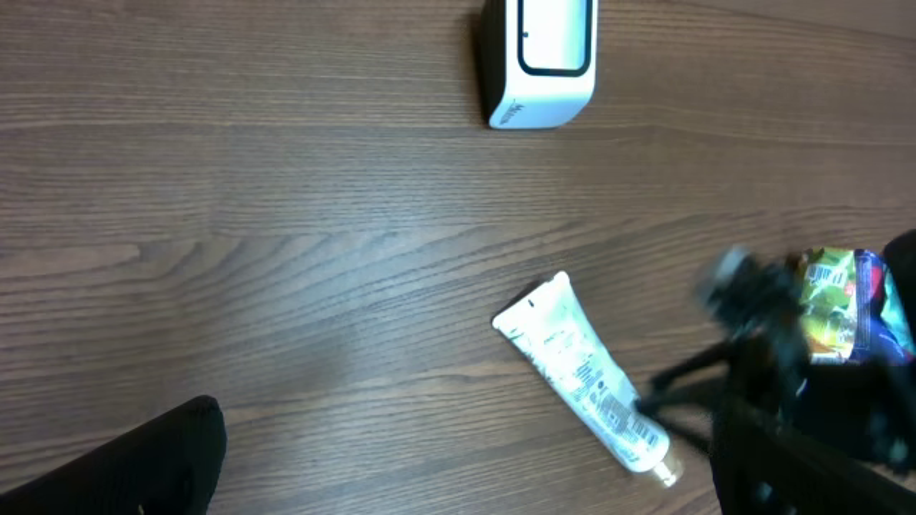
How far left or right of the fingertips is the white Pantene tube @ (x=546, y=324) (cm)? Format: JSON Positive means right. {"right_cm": 7.5}
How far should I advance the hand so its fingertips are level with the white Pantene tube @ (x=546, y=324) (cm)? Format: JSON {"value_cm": 27.5}
